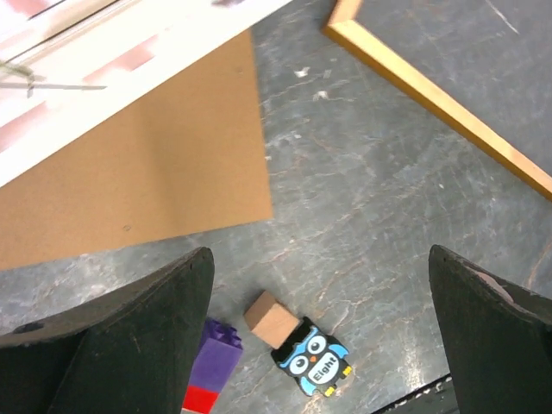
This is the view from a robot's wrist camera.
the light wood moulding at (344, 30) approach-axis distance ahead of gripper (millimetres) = 216
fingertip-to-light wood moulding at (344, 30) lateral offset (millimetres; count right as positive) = 20
